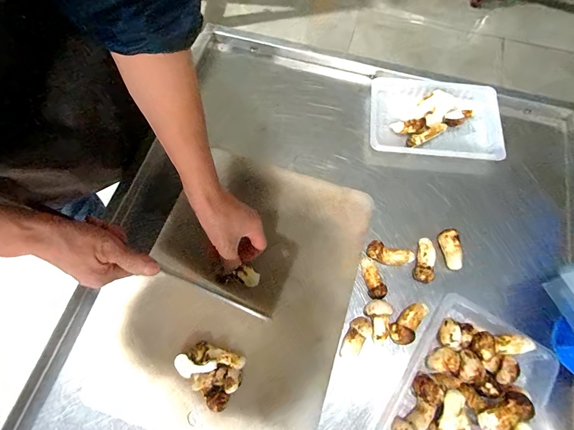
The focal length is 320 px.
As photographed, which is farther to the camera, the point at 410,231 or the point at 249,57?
the point at 249,57

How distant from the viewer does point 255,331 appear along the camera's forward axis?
0.418 meters

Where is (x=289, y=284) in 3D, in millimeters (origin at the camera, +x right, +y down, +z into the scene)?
(4, 98, 444)

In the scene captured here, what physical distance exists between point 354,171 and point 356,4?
3.921ft

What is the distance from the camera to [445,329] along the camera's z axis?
39.9 centimetres

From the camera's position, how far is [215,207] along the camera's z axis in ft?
1.201

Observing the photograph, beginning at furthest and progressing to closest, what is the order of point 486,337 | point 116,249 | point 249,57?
point 249,57, point 486,337, point 116,249

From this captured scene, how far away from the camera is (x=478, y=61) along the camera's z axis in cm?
133.1

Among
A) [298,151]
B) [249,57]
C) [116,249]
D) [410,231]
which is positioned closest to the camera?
[116,249]

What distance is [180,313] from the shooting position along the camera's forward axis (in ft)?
1.402

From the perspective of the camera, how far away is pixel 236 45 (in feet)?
1.968

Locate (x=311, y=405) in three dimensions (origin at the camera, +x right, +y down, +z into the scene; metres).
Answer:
(0.029, 0.228, 0.378)

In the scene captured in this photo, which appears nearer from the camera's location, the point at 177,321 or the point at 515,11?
the point at 177,321

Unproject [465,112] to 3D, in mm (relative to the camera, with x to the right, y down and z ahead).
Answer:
(302, -173, 536)

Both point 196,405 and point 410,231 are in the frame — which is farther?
point 410,231

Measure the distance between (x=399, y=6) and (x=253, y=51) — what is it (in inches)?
46.53

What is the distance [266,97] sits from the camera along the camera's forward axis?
0.578 m

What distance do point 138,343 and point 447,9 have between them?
5.564 ft

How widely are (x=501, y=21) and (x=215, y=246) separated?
163.4 centimetres

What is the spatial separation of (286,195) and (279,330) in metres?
0.199

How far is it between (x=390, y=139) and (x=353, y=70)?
16.1 centimetres

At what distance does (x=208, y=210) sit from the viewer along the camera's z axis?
0.366 meters

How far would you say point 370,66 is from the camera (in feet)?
1.870
